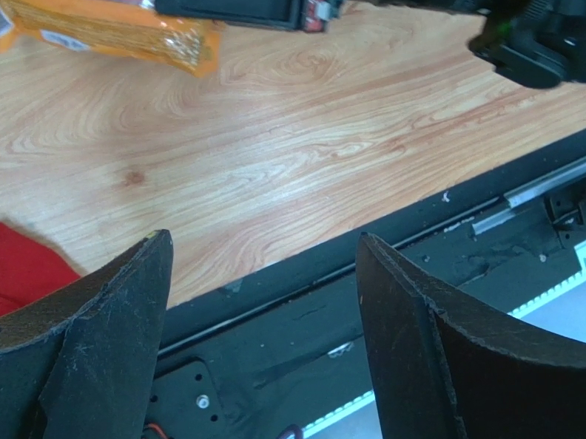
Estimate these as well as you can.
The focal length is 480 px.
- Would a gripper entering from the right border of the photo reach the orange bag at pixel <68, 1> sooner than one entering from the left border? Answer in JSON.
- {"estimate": "no"}
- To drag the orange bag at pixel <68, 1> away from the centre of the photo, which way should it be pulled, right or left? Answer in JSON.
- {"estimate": "left"}
